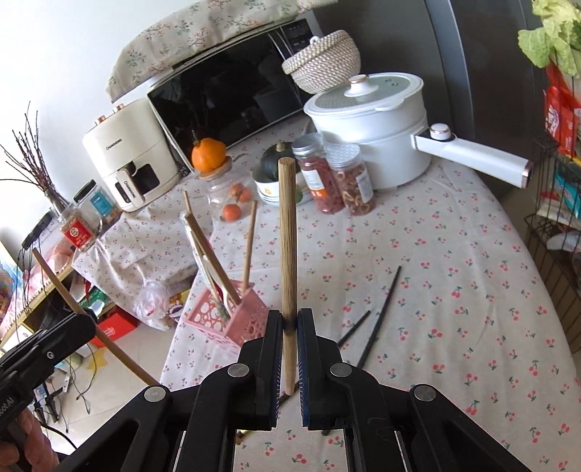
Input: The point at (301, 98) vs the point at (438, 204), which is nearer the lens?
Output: The point at (438, 204)
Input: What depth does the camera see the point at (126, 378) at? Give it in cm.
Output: ~83.4 cm
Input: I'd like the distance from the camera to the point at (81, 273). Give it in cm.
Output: ~72.0 cm
